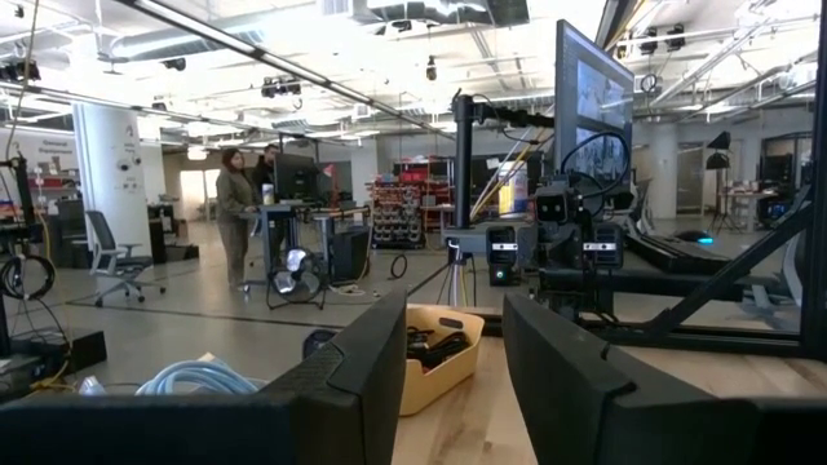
Is the yellow plastic bin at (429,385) less than 50 cm from where the fingers end? (Y/N)
Answer: Y
